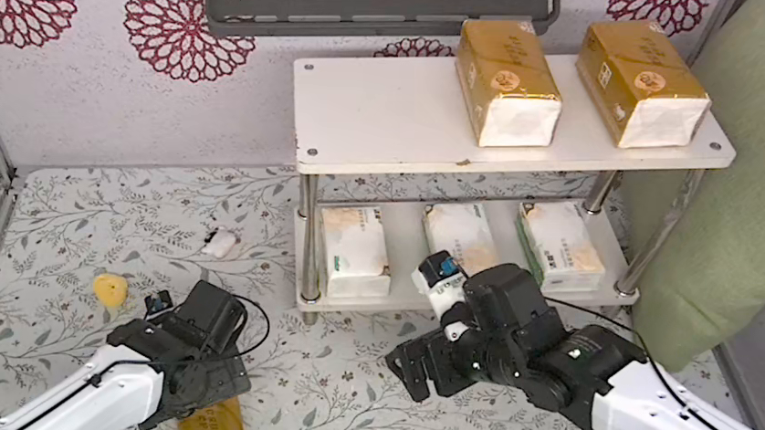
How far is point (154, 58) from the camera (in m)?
1.109
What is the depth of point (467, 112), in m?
0.821
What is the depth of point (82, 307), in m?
1.055
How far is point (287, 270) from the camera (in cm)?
110.4
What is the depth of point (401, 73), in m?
0.871
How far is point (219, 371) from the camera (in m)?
0.801
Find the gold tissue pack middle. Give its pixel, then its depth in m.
(510, 85), 0.727 m
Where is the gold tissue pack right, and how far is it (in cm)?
(646, 94), 72.1 cm
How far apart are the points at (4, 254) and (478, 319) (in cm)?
81.2
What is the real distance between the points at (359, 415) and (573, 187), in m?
0.599
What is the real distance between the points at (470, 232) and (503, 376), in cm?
36.8
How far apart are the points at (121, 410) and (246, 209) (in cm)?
65.3
